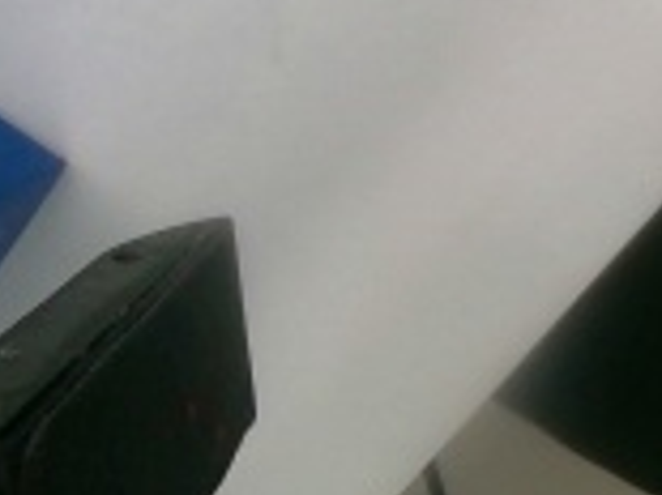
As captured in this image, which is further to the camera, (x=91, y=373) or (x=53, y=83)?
(x=53, y=83)

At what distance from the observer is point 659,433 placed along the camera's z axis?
0.39m

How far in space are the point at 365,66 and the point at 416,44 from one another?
0.57 inches

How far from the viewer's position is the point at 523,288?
0.856ft

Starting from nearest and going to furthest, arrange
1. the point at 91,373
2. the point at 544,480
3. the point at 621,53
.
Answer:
the point at 91,373, the point at 621,53, the point at 544,480

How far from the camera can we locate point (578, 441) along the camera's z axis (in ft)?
1.36

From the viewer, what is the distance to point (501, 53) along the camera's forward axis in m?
0.24

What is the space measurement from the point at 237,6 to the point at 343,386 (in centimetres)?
10.9

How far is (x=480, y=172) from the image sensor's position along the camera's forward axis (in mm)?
253

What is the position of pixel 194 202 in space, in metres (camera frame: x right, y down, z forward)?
(-0.035, -0.012, 0.262)

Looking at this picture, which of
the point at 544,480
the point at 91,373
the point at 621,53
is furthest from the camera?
the point at 544,480

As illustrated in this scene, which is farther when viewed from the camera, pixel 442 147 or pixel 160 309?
pixel 442 147

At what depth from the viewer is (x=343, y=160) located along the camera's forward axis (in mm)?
255

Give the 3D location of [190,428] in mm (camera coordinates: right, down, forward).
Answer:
(-12, 17, 92)

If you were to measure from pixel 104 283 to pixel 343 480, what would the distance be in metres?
0.20

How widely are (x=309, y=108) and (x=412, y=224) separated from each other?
42 mm

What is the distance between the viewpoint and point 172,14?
248 millimetres

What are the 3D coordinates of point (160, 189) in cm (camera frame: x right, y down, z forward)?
(-4.3, -1.6, 26.2)

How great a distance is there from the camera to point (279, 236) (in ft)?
0.86

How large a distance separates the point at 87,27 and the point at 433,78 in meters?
0.09

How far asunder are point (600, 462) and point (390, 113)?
24.3 cm

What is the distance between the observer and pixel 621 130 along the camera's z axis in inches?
9.67

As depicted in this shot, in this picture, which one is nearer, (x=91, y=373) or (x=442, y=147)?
(x=91, y=373)
